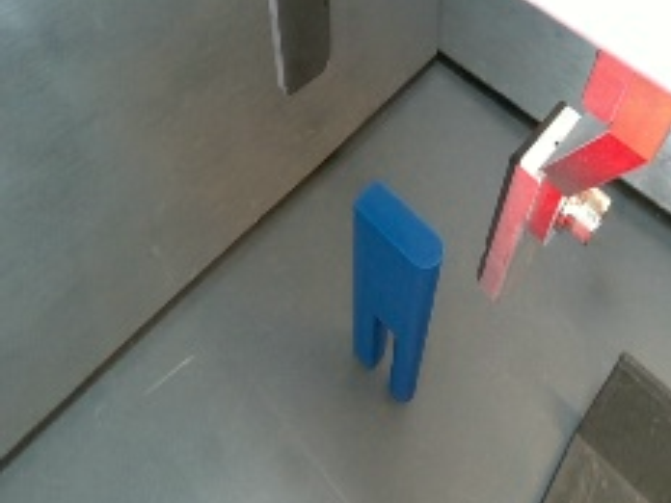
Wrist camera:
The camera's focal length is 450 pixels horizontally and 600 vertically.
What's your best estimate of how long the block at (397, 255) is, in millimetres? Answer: 99 millimetres, roughly.
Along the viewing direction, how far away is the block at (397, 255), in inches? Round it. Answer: Maybe 7 inches.
